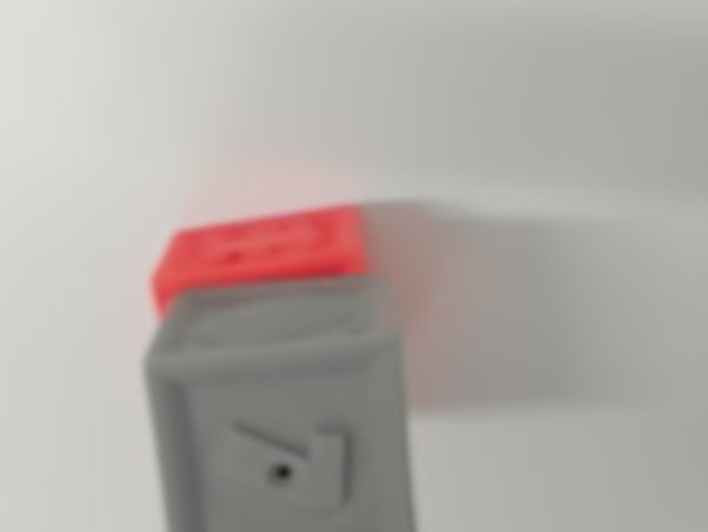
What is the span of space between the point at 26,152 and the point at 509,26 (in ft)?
0.459

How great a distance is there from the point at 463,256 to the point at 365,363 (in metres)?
0.106

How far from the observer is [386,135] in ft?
1.102

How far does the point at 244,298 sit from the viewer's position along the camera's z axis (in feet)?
0.931

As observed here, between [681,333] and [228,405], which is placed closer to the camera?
[228,405]

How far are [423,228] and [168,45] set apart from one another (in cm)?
8.8

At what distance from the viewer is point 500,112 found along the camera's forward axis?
0.335m

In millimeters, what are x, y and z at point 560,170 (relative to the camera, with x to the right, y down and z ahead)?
(59, -27, 339)

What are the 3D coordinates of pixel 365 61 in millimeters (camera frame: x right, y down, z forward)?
(3, -57, 331)

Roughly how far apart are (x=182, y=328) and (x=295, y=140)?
0.289 ft

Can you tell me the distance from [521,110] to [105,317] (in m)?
0.135

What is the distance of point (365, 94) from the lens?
333 mm

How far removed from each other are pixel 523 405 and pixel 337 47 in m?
0.120

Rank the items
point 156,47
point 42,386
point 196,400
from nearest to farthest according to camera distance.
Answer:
point 196,400
point 156,47
point 42,386

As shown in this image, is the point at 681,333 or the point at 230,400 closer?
the point at 230,400

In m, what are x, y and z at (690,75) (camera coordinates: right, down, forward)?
(0.094, -0.053, 0.334)

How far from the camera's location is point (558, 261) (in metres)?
0.345

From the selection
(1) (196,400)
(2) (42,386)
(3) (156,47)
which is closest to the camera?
(1) (196,400)

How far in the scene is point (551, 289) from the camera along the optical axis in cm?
34.7

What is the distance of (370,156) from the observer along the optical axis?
1.105 ft

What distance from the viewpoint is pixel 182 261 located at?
308mm

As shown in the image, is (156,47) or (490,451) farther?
(490,451)

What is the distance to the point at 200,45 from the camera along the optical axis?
329 mm
